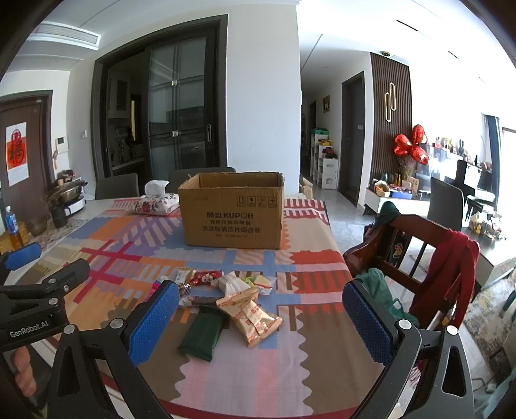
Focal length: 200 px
- How much distance separates the camera from the brown cardboard box at x=226, y=210?
Options: 79 inches | 17 inches | 173 inches | 36 inches
- 17 inches
- Before the grasp: does the brown cardboard box at x=226, y=210 fit within a 20 inches grip aperture?
Options: Yes | No
- Yes
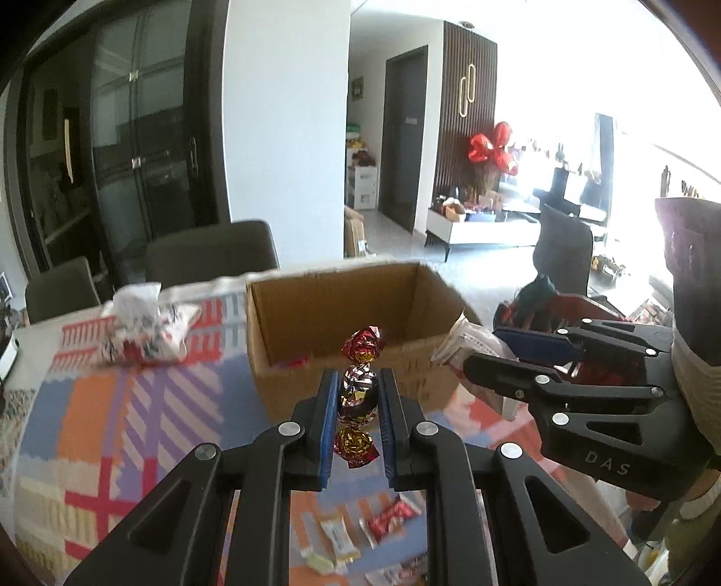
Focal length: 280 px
- How much distance separates the camera from the red foil candy at x=361, y=349?
Options: 5 inches | 10 inches | 3 inches
- 5 inches
